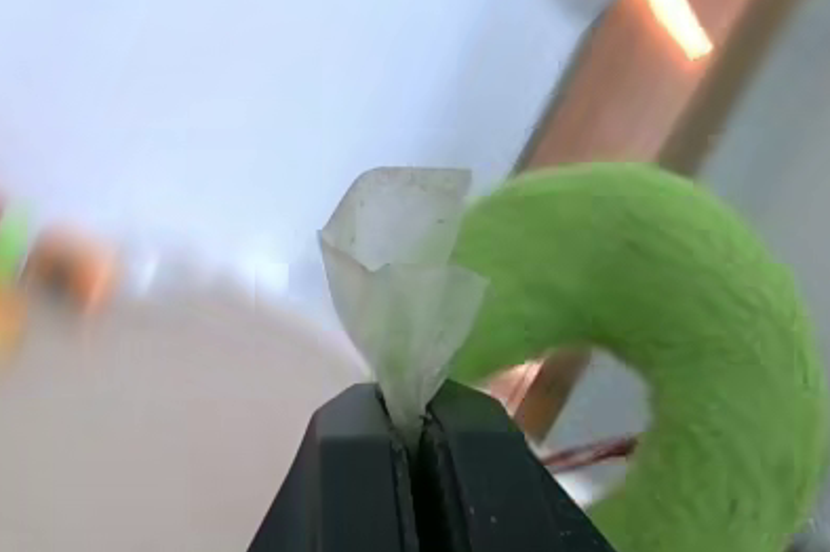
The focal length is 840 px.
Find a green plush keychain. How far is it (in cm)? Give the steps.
Position in the image: (624, 260)
Endpoints: (510, 181), (789, 538)
Size in pixels = √((789 - 510)² + (538 - 181)²) = 453 px
Physical size ≈ 5.3 cm
Depth = focal length · physical size / size in pixels = 840 · 5.3 / 453 = 9.8 cm
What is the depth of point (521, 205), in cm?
9.8
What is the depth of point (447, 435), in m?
0.082
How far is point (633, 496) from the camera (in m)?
0.102
